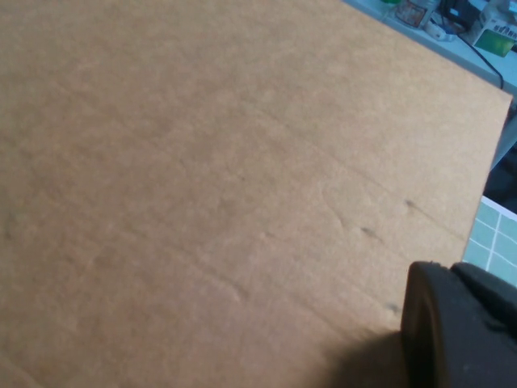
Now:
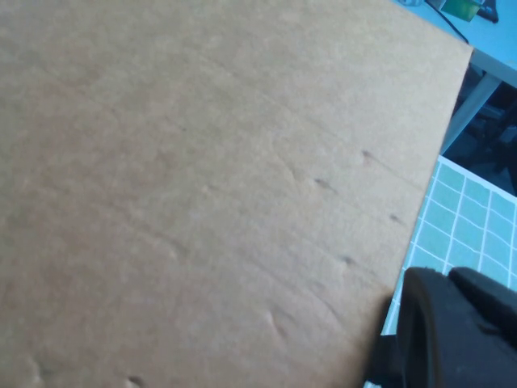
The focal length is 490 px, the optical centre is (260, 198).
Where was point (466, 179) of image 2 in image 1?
[501, 215]
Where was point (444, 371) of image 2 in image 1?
on the gripper
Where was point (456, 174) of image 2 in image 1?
[492, 210]
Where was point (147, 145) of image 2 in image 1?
[211, 194]
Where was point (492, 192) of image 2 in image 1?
out of view
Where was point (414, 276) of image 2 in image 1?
on the gripper
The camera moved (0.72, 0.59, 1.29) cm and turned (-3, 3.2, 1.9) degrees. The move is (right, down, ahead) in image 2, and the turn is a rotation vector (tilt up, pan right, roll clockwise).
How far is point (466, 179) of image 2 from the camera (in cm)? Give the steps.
Match in image 1: (501, 215)
Lens distortion: small
With the camera's turn undone = (501, 215) rotated by (3, -3.2, -1.9) degrees = (468, 182)
Shift in y = 182 − 179 = 3 px, too small to triangulate
Estimated depth ≈ 97.9 cm
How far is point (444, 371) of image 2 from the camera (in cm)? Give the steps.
Match in image 1: it moves with the camera, so can't triangulate
Estimated depth ≈ 7.5 cm
